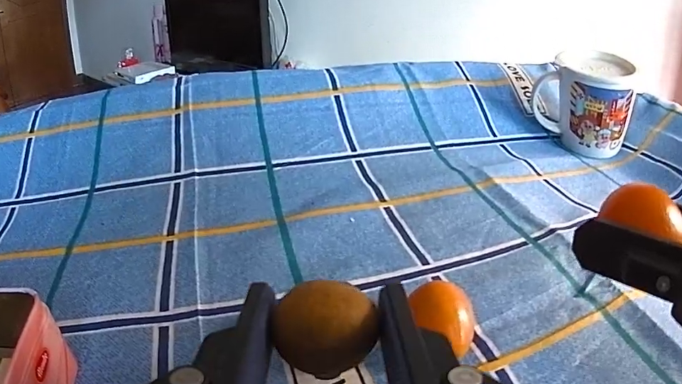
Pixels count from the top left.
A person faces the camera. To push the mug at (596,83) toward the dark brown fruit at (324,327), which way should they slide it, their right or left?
right
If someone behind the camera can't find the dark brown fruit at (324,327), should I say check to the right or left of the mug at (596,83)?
left
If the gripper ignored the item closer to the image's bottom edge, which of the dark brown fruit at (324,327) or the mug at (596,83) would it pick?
the mug
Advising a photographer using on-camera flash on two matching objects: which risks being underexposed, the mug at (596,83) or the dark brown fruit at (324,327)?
the mug
